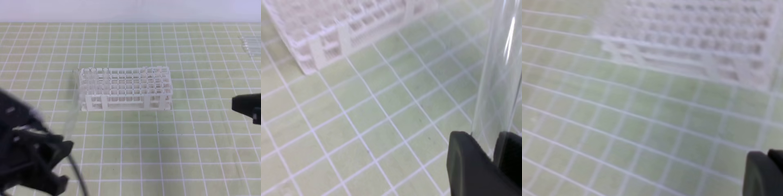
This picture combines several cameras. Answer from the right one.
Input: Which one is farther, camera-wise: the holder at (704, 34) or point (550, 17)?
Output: point (550, 17)
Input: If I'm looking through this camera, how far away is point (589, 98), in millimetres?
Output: 493 millimetres
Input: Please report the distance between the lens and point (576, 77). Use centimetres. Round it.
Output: 53 centimetres
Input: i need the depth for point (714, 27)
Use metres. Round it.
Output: 0.39 metres
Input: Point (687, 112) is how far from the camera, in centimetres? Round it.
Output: 42 centimetres
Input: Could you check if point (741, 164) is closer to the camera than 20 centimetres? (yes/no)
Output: no
